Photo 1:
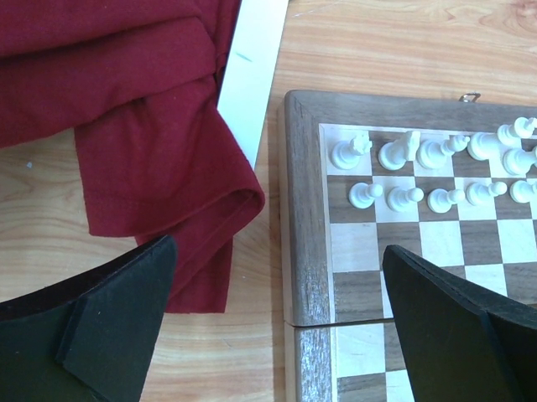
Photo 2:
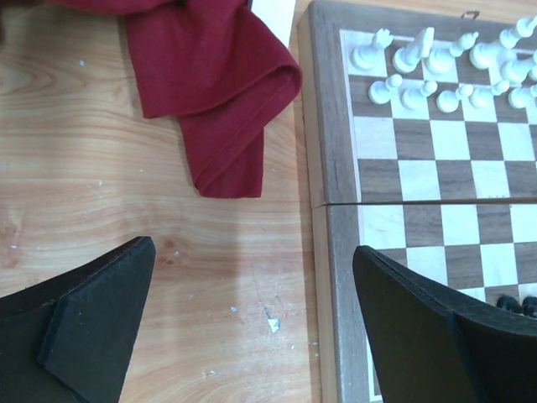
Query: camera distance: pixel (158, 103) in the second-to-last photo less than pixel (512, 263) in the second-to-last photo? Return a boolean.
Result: true
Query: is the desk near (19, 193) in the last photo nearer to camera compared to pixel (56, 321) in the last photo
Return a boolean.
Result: false
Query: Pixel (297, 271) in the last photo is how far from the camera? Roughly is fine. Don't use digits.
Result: twenty-five centimetres
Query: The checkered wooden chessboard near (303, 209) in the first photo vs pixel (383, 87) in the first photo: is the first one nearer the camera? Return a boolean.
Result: true
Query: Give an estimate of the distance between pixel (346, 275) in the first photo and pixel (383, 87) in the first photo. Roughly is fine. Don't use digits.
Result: fifteen centimetres
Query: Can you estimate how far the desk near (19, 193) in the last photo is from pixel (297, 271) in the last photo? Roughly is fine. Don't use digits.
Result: eighteen centimetres
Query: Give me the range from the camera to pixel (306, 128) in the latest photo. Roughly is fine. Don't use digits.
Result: twenty-six centimetres
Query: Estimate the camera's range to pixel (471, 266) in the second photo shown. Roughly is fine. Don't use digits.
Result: twenty-six centimetres
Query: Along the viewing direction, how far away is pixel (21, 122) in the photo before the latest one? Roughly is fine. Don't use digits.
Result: sixteen centimetres
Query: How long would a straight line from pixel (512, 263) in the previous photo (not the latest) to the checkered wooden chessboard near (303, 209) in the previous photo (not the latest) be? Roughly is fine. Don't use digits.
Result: fifteen centimetres
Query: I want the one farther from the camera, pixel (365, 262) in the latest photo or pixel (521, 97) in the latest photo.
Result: pixel (521, 97) in the latest photo
